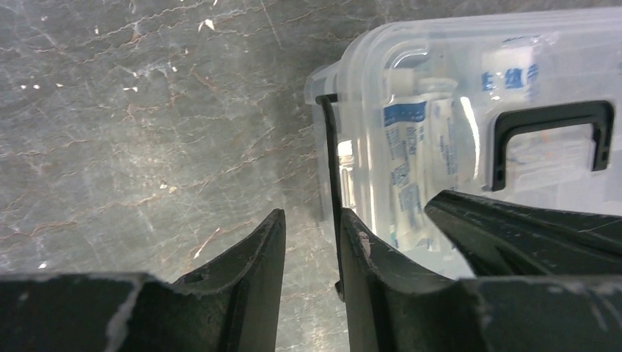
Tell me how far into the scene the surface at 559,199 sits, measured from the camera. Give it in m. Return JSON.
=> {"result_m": 0.177}
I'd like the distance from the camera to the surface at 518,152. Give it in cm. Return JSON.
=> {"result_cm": 16.2}
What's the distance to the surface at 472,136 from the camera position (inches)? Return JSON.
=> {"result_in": 6.2}
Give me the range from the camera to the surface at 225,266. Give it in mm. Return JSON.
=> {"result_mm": 83}
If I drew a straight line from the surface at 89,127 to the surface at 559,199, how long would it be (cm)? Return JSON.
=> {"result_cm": 30.9}
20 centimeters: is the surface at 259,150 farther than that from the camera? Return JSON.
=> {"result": true}
